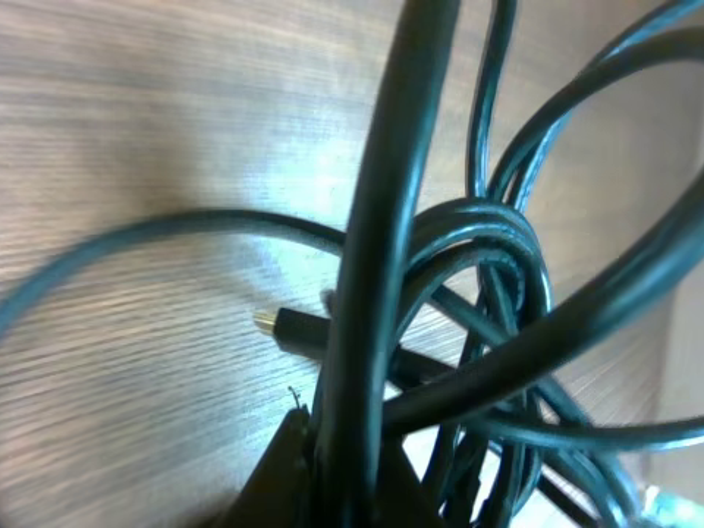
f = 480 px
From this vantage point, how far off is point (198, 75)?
150 mm
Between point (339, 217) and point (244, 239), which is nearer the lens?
Point (244, 239)
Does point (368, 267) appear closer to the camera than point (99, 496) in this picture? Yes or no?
Yes
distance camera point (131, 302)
146 mm
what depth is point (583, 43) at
343 mm
